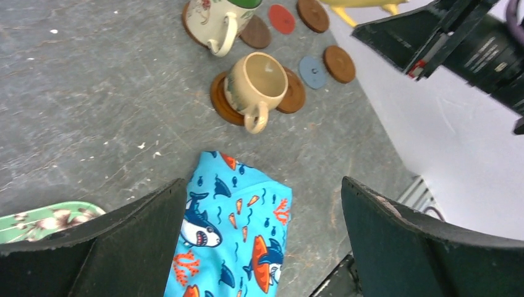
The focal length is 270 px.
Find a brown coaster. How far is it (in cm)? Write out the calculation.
Position in the image: (337, 60)
Opposite edges: (325, 50), (353, 78)
Apparent span = sqrt((353 - 325)^2 + (78 - 50)^2) = 40 px
Actual span: about 11.1 cm
Distance from the camera = focal length * actual span / apparent span = 270 * 11.1 / 40 = 74.9 cm
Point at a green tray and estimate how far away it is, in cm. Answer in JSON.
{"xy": [29, 225], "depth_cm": 30.0}
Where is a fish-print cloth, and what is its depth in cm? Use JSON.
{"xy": [228, 259], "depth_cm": 35.6}
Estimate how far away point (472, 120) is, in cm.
61.4
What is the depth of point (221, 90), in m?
0.48
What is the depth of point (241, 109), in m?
0.45
